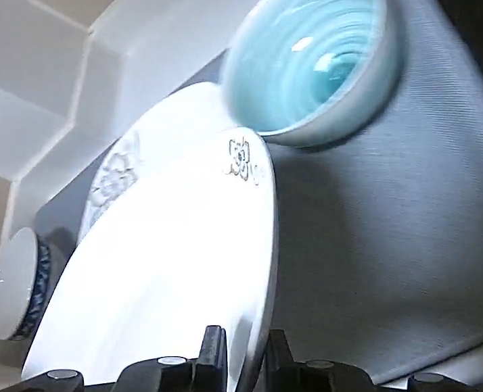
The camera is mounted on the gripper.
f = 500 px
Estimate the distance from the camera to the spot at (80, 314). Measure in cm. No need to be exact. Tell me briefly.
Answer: Estimated at 24 cm.
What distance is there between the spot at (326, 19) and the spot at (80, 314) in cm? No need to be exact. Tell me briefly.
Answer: I'd say 23 cm.
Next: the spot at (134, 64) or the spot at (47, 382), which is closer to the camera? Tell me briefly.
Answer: The closer one is the spot at (47, 382).
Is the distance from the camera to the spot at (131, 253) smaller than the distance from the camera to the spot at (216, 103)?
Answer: yes
